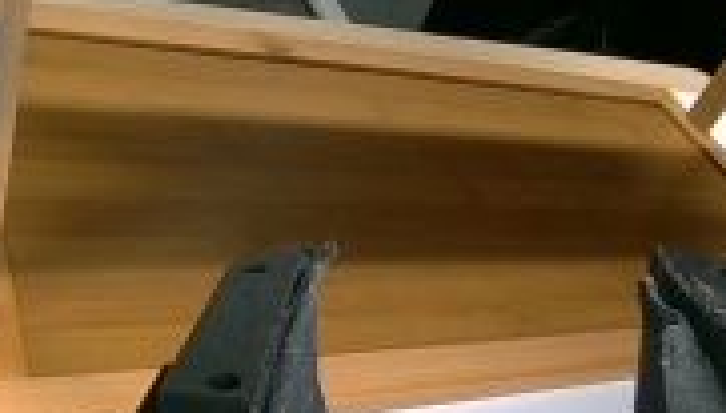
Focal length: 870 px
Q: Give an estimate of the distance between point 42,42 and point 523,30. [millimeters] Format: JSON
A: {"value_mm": 1532}
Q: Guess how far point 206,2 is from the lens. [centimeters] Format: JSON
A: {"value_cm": 195}
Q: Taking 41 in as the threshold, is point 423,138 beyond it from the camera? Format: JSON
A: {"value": false}
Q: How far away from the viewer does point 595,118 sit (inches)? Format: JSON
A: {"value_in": 21}
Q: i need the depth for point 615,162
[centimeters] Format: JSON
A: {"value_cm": 50}
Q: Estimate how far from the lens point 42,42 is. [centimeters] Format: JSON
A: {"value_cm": 39}
